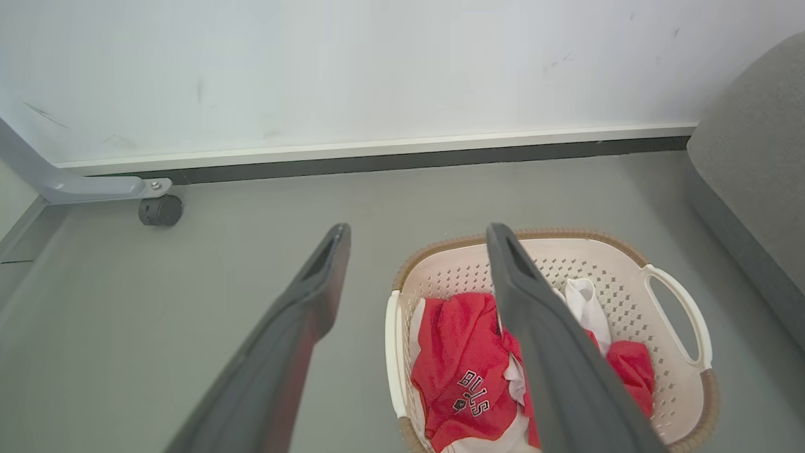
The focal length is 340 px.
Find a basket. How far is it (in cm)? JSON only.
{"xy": [445, 271], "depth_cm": 43.3}
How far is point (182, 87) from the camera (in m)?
0.52
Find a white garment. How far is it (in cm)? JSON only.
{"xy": [580, 294], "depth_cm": 44.6}
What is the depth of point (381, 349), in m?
0.47
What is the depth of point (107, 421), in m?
0.40
